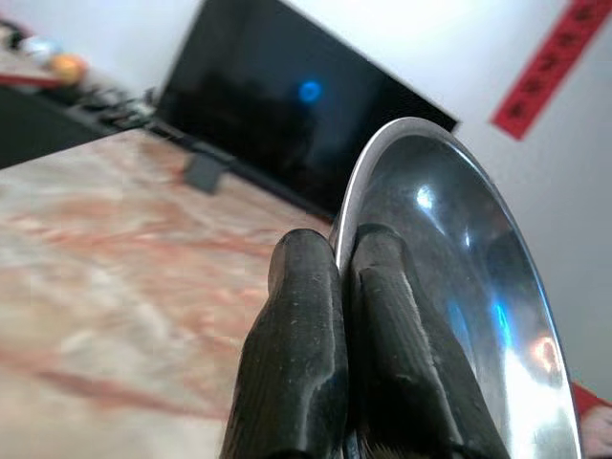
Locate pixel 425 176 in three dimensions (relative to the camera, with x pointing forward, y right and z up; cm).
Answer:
(18.4, 5.5, 2.4)

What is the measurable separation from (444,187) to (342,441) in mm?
155

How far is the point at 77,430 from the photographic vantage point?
0.230m

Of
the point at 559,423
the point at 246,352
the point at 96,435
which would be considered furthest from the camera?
the point at 96,435

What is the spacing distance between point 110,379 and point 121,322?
0.205ft

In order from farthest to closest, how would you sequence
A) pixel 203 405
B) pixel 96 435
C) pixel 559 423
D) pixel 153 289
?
1. pixel 153 289
2. pixel 203 405
3. pixel 96 435
4. pixel 559 423

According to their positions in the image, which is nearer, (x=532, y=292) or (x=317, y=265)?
(x=317, y=265)

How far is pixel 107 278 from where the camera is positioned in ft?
1.198

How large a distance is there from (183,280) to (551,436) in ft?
1.160

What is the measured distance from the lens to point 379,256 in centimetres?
8.6

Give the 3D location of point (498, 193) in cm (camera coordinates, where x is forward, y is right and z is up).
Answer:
(20.5, 10.1, 1.8)

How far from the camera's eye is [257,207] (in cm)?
82.9

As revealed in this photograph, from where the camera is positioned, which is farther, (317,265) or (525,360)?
(525,360)

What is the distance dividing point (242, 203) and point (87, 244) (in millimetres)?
422

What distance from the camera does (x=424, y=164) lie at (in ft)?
0.581

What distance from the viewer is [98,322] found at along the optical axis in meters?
0.312

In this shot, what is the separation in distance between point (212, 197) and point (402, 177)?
613 millimetres

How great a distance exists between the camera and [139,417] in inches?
10.13

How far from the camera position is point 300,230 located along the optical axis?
0.317ft

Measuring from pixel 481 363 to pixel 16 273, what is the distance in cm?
34.7

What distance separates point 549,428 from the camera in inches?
7.55

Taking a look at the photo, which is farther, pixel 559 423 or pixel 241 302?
pixel 241 302

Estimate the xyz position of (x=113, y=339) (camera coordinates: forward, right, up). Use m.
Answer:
(0.304, -0.155, -0.089)
